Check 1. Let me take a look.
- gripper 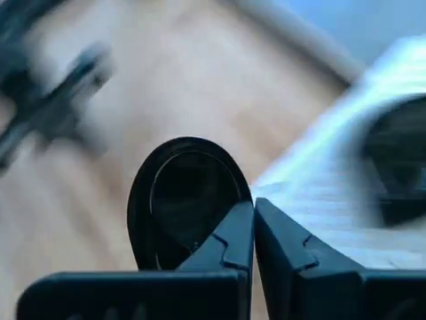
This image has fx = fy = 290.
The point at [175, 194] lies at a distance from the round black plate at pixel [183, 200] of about 0.4 cm.
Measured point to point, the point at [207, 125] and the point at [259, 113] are 7.8 cm apart.
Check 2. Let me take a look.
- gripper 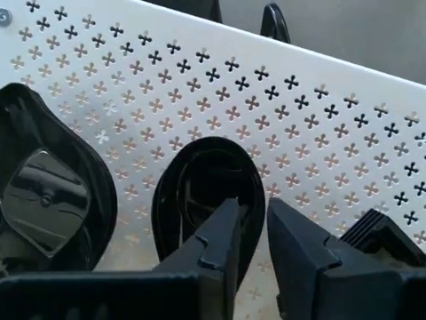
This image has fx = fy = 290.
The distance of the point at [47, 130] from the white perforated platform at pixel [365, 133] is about 16.9 cm.
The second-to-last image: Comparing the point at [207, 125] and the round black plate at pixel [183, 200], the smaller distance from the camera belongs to the round black plate at pixel [183, 200].
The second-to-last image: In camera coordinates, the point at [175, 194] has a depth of 11.5 cm.
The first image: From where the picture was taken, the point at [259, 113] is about 41.3 cm away.
